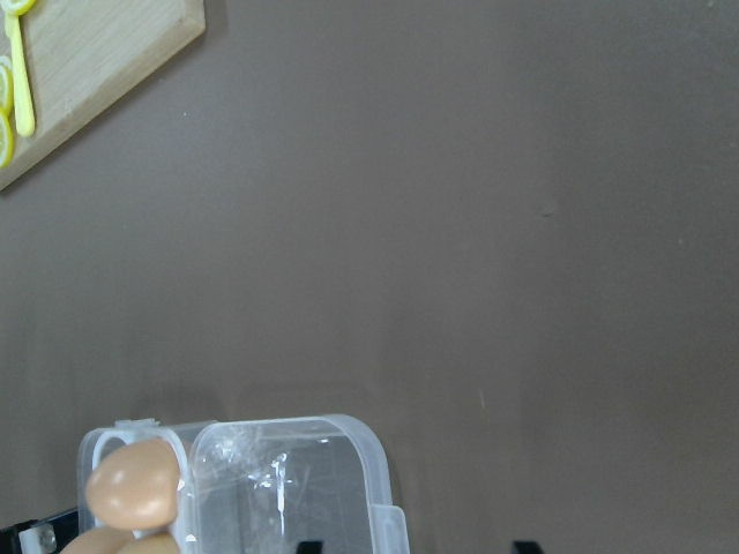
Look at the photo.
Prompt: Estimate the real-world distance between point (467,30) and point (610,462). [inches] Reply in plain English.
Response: Best guess: 6.8 inches.

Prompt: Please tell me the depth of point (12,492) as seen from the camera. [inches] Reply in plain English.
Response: Around 18.0 inches.

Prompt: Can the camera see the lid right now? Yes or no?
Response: yes

